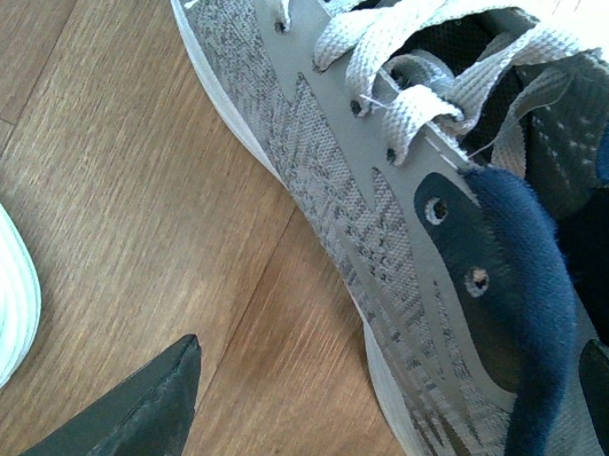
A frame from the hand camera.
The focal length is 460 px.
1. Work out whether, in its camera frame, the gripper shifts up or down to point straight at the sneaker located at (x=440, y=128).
up
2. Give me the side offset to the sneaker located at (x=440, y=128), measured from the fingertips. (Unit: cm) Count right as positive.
0.8
